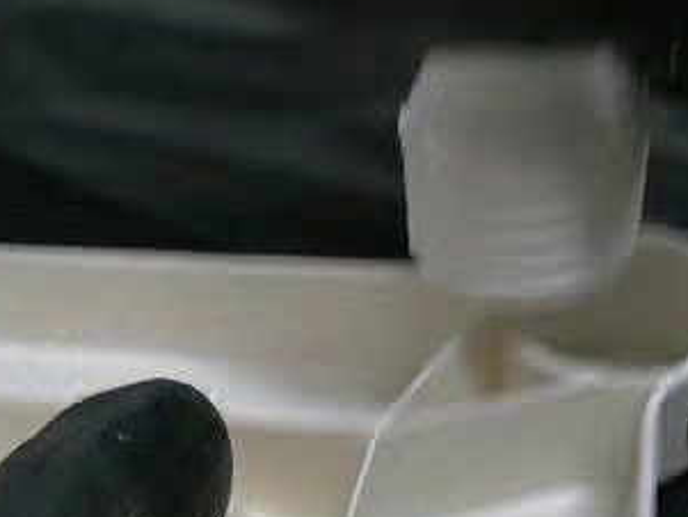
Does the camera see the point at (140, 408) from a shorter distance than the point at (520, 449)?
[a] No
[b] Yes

b

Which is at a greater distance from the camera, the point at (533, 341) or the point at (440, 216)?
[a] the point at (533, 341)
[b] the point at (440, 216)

a

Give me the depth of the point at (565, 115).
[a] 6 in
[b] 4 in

a

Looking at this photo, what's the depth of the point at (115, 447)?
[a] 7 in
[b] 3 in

b

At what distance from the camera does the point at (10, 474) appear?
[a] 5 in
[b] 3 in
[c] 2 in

b

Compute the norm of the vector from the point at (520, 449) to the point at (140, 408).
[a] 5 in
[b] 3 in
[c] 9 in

a

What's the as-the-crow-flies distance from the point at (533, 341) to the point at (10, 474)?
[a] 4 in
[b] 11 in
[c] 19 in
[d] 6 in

d

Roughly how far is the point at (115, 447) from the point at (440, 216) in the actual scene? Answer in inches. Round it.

4 in

